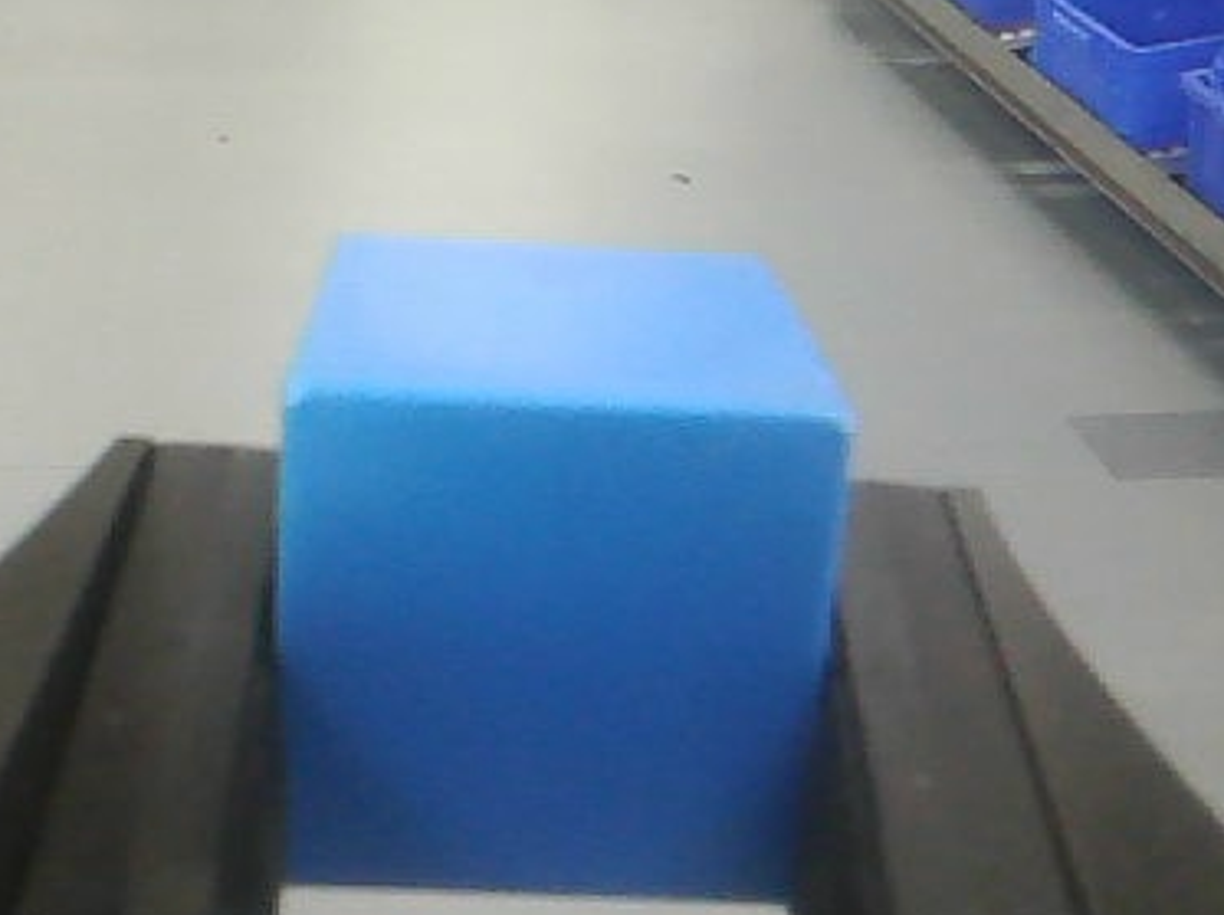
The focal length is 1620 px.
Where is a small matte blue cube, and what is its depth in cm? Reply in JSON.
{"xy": [566, 500], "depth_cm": 9.3}
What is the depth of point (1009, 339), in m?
2.151
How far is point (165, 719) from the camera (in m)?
0.088
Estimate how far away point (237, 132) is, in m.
2.569
